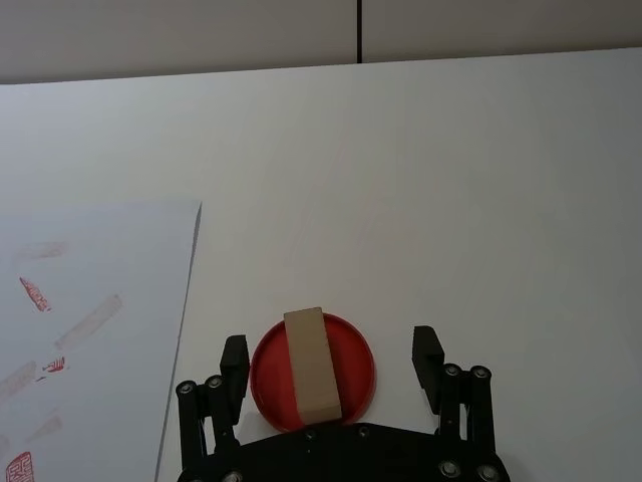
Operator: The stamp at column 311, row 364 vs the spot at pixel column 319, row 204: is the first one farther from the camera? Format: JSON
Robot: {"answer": false}
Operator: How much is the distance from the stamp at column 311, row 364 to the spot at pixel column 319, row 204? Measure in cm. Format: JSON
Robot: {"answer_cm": 13.1}
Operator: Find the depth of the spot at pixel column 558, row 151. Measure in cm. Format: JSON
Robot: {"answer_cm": 30.0}
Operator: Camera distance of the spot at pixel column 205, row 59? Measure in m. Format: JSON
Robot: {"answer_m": 0.382}
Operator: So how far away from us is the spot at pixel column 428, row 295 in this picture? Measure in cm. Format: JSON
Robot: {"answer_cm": 23.9}
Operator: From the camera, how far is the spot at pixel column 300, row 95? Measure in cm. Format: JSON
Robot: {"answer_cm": 35.3}
